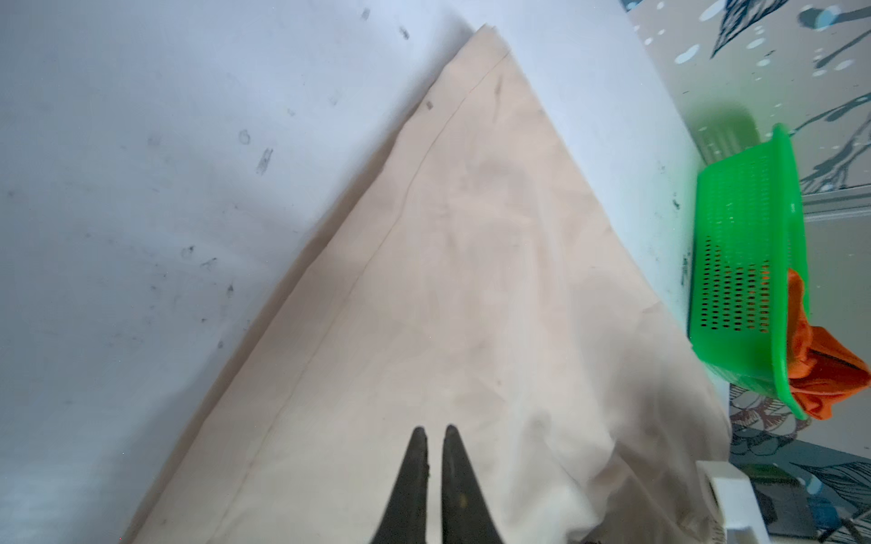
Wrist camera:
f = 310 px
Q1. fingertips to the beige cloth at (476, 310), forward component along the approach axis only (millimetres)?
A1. 80 mm.

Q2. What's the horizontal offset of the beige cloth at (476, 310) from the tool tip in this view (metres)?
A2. Right by 0.026 m.

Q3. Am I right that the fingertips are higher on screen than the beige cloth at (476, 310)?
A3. No.

